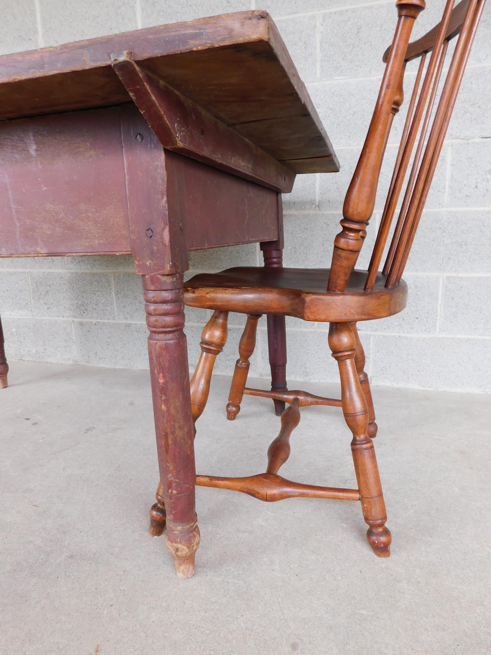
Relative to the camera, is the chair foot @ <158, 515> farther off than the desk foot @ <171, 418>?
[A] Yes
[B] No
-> [A] Yes
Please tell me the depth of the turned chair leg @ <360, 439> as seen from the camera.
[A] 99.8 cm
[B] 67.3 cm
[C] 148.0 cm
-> [A] 99.8 cm
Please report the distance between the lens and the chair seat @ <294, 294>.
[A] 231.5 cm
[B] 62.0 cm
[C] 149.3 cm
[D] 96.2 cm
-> [D] 96.2 cm
